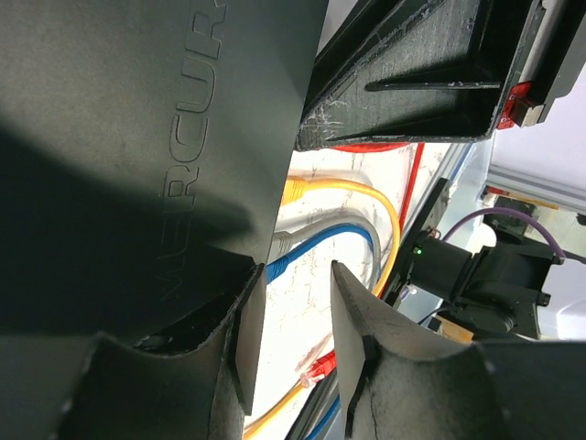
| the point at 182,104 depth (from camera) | 9 centimetres |
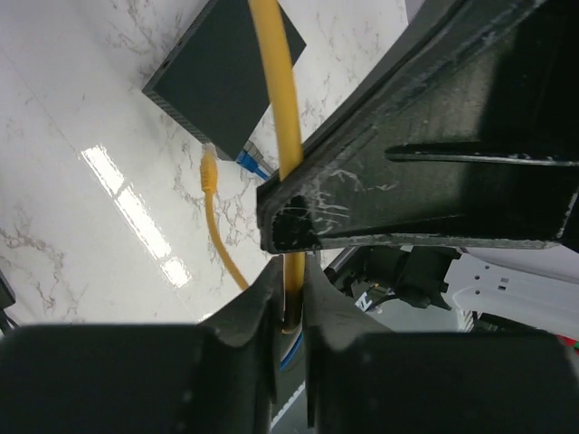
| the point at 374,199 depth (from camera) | 9 centimetres |
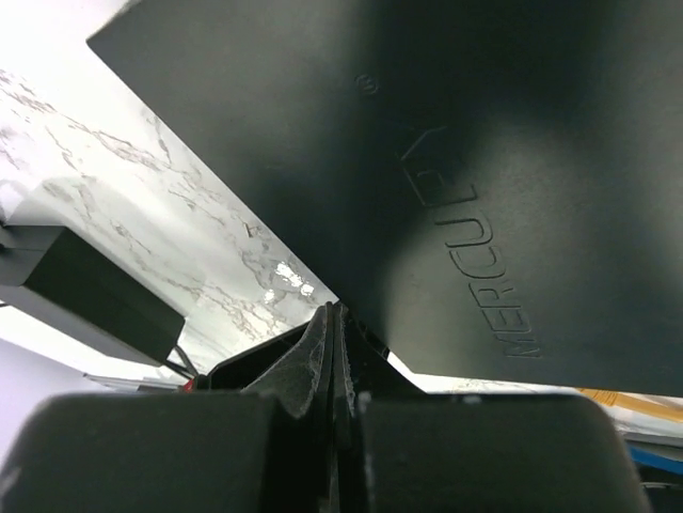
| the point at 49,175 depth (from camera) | 17 centimetres |
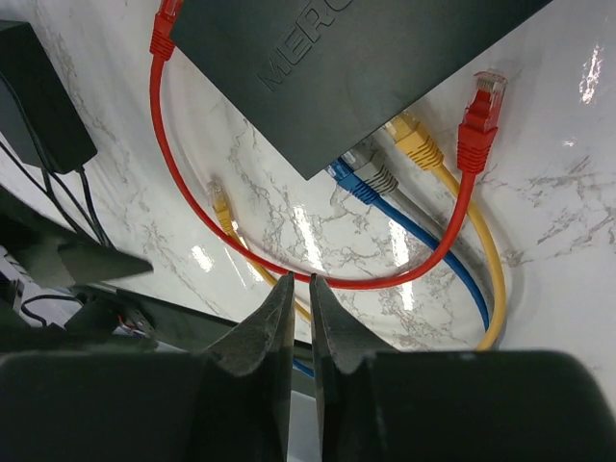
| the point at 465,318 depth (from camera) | 26 centimetres |
